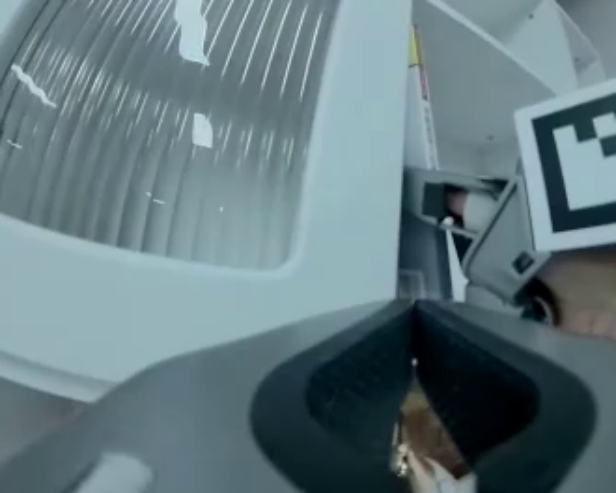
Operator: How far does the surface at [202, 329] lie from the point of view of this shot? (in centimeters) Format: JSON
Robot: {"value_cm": 14}
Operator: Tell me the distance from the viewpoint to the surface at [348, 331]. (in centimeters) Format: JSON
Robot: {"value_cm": 9}
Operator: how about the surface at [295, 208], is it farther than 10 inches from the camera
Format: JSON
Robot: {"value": false}
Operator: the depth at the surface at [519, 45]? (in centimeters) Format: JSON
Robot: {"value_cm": 38}
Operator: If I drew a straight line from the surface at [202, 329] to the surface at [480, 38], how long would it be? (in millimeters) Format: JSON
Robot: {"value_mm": 360}
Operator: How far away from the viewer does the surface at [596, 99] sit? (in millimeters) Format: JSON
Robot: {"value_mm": 59}
